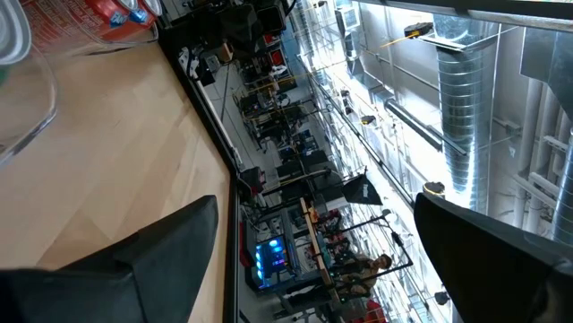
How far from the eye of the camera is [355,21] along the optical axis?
4.768 m

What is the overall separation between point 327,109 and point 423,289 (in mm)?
3102

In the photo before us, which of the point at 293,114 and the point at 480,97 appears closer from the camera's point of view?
the point at 480,97

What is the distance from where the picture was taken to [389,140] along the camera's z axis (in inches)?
184.67

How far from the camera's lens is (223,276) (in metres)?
0.541

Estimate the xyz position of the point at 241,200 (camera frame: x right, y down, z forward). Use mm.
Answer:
(-127, 110, 837)

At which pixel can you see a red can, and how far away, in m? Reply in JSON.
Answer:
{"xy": [117, 13], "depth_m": 0.224}

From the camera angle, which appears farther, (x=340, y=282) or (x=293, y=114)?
(x=293, y=114)

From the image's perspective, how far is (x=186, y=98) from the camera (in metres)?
0.711

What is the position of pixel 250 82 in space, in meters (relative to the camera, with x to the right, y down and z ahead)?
(-0.602, -1.357, 4.958)

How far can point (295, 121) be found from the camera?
16.518 ft

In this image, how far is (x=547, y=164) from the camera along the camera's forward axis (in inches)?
99.18

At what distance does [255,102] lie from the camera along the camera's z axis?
16.347ft

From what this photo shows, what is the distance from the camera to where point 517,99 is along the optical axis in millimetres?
2523

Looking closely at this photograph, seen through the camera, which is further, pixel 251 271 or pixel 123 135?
pixel 251 271

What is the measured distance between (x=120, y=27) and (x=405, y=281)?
4597mm

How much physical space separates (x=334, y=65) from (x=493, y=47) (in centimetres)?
280.8

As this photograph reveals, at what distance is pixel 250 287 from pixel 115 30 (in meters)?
3.321
